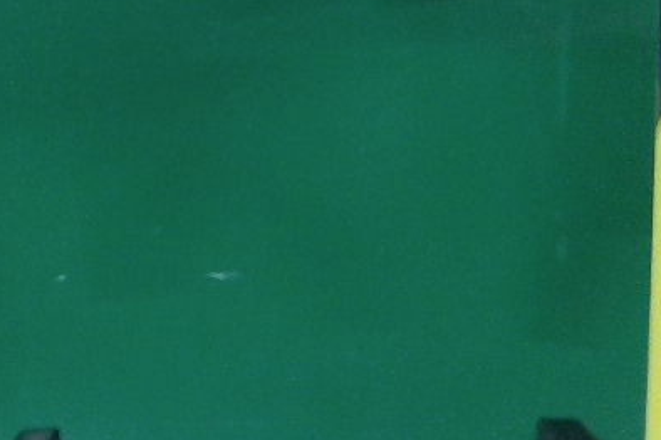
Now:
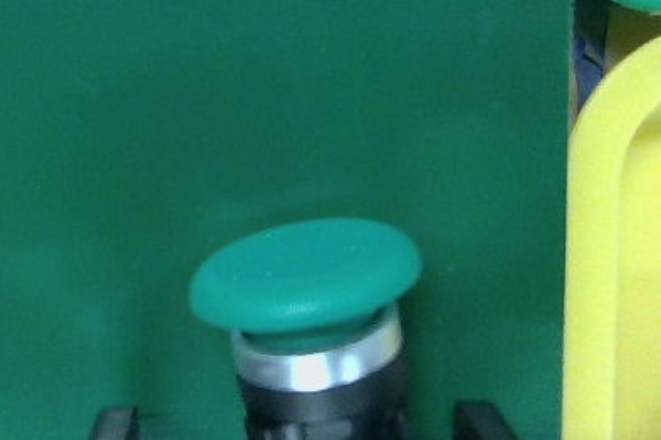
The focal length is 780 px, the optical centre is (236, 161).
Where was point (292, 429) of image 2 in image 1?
moved
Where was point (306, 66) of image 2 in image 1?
[398, 70]
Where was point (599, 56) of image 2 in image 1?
out of view
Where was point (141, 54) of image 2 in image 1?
[247, 59]
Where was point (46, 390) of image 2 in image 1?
[155, 364]
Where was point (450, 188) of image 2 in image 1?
[535, 185]
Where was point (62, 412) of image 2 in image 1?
[170, 385]
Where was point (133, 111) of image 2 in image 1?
[238, 111]
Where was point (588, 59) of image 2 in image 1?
out of view
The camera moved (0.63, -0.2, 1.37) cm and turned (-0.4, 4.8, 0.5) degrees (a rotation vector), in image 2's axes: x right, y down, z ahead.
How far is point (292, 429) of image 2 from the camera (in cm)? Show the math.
Same point in image 1: it moved, so can't triangulate
Estimated depth ≈ 13.4 cm
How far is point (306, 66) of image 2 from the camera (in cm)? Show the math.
Same point in image 1: (398, 70)
Lens distortion: small
Corrected for the turn = (398, 70) rotated by (0.4, -4.8, -0.5) degrees = (330, 65)
Disparity in x = 330 − 306 = 24 px
Pixels from centre = 330 − 236 = 94 px
Depth = (focal length × move right − pixels from centre × move ahead) / disparity = (780 × 0.63 − 94 × 1.37) / 24 = (491.4 − 128.78) / 24 = 362.62 / 24 = 15.1 cm
